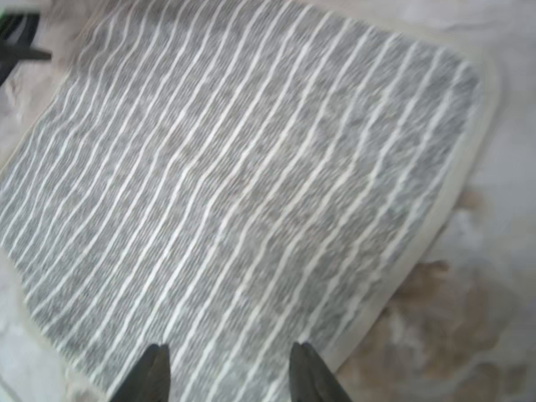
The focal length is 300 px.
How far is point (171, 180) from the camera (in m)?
0.187
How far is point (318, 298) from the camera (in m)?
0.147
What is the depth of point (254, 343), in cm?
15.3
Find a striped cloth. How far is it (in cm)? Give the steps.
Pixel: (206, 207)
Endpoints: (102, 387), (329, 11)
Size in the image = √((329 − 102)² + (387 − 11)²) = 439 px
Actual size ≈ 24.2 cm
Depth = focal length × actual size ÷ size in the image = 300 × 24.2 ÷ 439 = 16.5 cm
